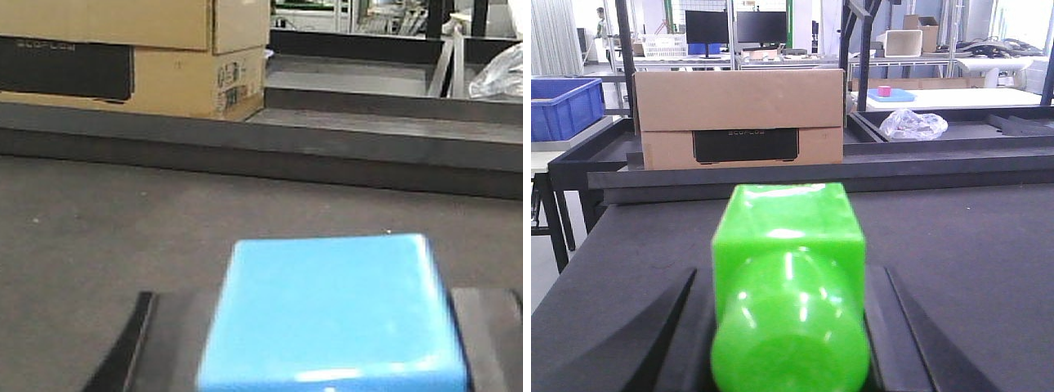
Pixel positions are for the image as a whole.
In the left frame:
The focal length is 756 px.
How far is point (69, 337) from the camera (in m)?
0.64
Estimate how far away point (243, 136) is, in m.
0.94
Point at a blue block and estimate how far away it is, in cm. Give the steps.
Location: (331, 336)
Edges: (198, 382), (468, 382)
Size in the image = 468 - 198 = 270 px
Actual size ≈ 3.0 cm
Depth = focal length * actual size / size in the image = 756 * 3.0 / 270 = 8.4 cm
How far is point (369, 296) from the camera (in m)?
0.10
